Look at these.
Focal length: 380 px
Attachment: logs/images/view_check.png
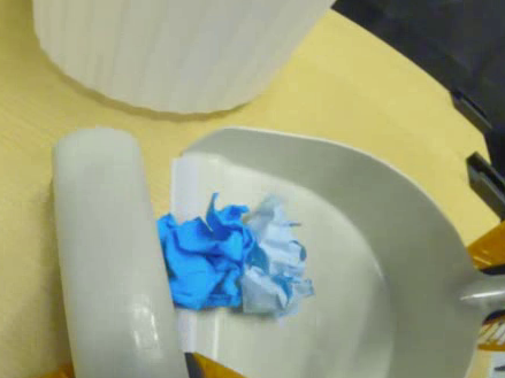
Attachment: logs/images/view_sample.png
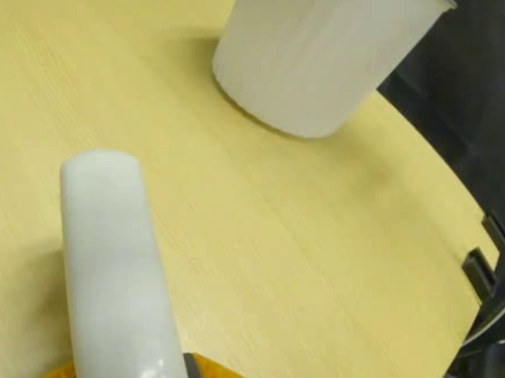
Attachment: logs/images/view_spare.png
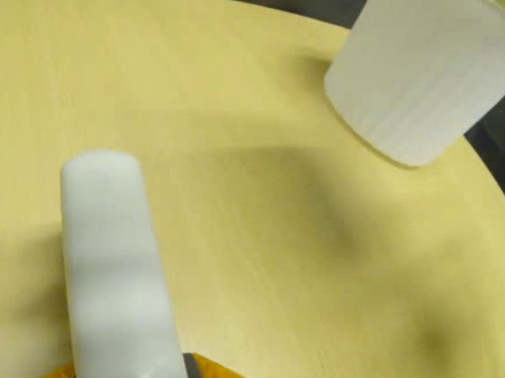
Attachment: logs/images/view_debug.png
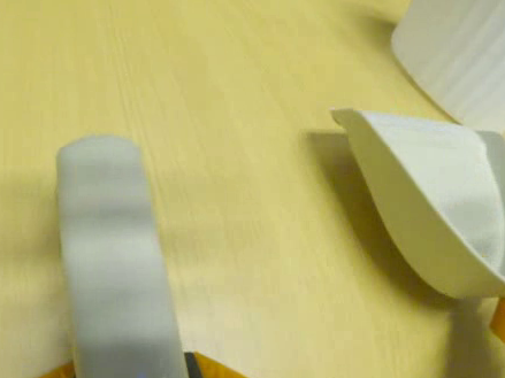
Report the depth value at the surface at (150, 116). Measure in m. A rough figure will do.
approximately 0.23 metres
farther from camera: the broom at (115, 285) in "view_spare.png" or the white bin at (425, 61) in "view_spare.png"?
the white bin
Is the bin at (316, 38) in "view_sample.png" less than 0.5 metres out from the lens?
yes
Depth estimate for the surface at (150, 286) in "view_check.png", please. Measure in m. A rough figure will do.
approximately 0.12 metres
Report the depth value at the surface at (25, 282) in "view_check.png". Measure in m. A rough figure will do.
approximately 0.16 metres
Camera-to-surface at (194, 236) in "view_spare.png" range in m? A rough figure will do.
approximately 0.24 metres
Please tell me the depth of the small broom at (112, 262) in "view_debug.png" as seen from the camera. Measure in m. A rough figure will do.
approximately 0.11 metres
